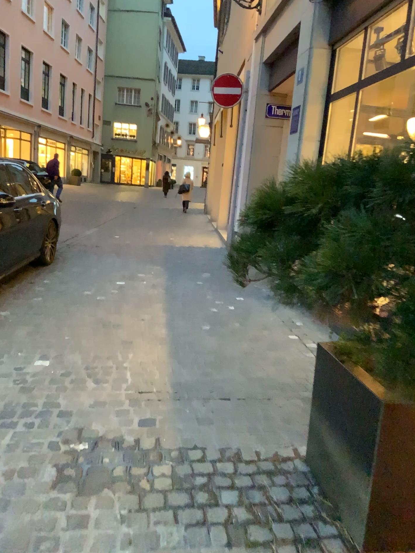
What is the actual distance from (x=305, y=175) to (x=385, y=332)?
0.67 meters

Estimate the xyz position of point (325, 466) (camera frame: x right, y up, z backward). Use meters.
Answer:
(0.50, -0.82, -2.02)

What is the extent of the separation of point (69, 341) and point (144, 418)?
1.34 metres

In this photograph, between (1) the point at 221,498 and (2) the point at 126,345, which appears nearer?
(1) the point at 221,498

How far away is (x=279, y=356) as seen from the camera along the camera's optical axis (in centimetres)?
354

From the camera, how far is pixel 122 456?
2180 millimetres

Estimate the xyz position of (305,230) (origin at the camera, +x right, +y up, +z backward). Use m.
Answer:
(0.35, 0.16, -1.67)

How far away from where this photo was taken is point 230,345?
374 cm

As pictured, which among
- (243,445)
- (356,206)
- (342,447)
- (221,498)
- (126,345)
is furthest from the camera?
(126,345)

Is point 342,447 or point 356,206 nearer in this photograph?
point 356,206

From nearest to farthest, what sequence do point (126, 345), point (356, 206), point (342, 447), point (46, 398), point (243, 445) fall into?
1. point (356, 206)
2. point (342, 447)
3. point (243, 445)
4. point (46, 398)
5. point (126, 345)

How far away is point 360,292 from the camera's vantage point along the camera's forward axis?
1.39 meters

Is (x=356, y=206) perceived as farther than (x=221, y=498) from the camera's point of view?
No

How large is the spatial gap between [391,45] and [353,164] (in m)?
2.82

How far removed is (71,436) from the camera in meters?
2.31

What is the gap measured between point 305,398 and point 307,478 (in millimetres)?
770

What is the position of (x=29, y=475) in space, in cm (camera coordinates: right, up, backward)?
(-75, -84, -199)

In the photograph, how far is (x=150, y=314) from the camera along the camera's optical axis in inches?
174

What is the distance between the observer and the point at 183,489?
1.99 meters

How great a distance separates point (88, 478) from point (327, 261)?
4.56 ft

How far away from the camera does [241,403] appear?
2.77 m

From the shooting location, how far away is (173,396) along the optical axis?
280cm

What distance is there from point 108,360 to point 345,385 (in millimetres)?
1910
